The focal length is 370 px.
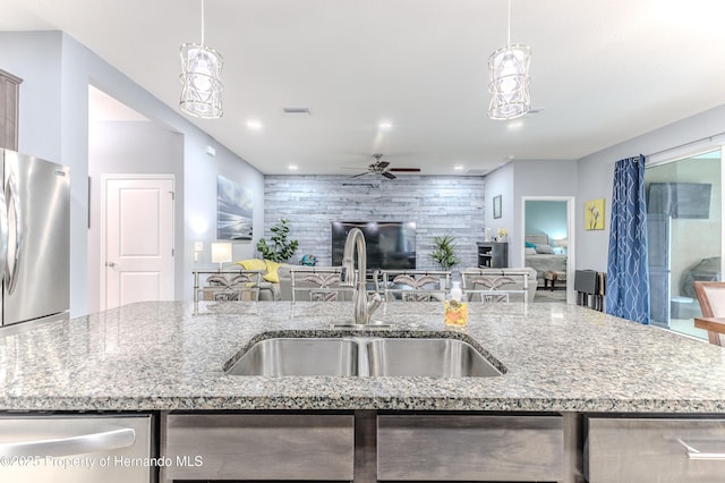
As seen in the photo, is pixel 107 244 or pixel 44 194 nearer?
pixel 44 194

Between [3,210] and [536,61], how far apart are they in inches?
145

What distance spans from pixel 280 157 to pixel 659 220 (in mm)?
5618

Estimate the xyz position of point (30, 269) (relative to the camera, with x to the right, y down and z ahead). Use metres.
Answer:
(-1.99, 0.17, 2.23)

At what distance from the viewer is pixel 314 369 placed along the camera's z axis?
1.26m

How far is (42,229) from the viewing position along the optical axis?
2305mm

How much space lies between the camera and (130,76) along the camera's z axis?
10.8 feet

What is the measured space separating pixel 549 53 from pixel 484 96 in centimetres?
88

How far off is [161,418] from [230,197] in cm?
553

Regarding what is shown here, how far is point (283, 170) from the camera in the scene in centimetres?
753

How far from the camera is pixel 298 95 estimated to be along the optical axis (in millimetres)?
3635

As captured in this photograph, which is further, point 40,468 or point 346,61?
point 346,61

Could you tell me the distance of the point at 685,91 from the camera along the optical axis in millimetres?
3484

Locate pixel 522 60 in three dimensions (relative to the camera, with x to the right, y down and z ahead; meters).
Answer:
(0.69, -0.78, 1.61)

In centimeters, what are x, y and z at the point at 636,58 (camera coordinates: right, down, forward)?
(210, -141, 287)

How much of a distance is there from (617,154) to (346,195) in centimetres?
480

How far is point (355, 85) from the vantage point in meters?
3.40

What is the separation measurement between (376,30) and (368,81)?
788 mm

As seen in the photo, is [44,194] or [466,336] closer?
[466,336]

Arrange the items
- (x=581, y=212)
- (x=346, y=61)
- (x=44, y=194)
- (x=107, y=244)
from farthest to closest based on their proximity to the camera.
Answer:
(x=581, y=212), (x=107, y=244), (x=346, y=61), (x=44, y=194)

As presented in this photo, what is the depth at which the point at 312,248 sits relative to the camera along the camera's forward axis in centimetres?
795

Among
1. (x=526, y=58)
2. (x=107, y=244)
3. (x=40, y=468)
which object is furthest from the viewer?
(x=107, y=244)

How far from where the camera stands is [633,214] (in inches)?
199
